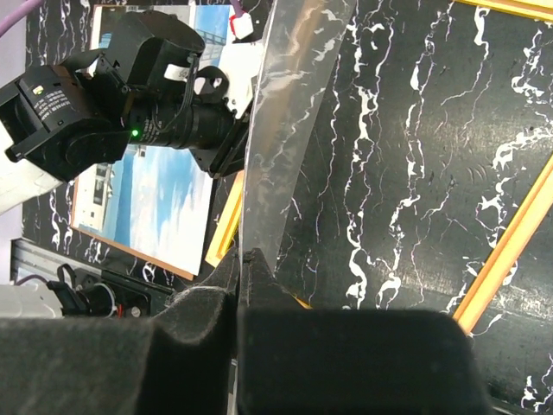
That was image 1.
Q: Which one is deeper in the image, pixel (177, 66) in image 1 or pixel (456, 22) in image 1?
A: I'd go with pixel (456, 22) in image 1.
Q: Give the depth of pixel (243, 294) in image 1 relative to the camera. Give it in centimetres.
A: It's 9.5 centimetres away.
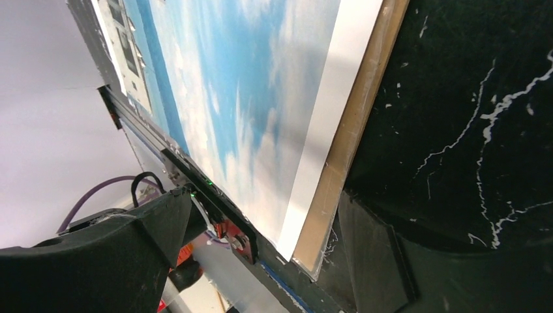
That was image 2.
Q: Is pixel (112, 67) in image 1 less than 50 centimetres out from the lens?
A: Yes
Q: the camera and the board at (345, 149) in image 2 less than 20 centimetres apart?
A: Yes
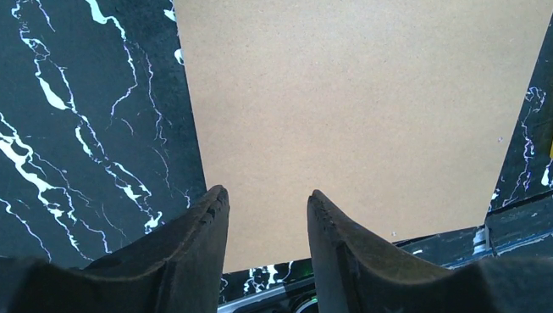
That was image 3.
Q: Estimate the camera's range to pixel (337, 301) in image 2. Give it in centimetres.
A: Close to 22.7 centimetres.
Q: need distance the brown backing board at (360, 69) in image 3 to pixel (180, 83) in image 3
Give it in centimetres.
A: Close to 14.2 centimetres.
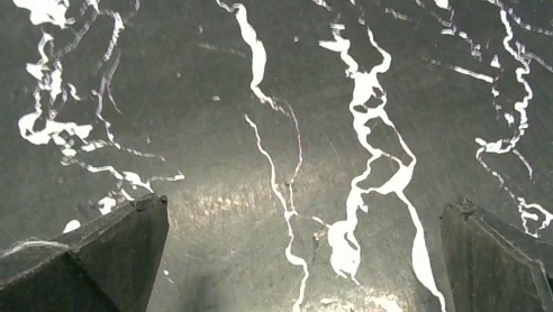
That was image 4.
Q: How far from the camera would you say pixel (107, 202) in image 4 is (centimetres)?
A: The depth is 19.5 centimetres.
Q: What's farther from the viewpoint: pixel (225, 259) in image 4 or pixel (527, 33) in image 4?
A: Probably pixel (527, 33) in image 4.
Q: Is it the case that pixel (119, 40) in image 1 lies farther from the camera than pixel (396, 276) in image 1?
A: No
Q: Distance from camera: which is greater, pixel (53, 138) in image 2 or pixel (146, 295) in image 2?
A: Pixel (53, 138) in image 2 is the farther one.
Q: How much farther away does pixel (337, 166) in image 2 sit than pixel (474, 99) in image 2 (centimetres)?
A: Approximately 5.7 centimetres.
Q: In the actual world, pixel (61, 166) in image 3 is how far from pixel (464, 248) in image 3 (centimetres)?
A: It's about 44.9 centimetres.
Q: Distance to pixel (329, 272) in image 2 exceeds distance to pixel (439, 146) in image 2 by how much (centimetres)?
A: Roughly 11.2 centimetres.
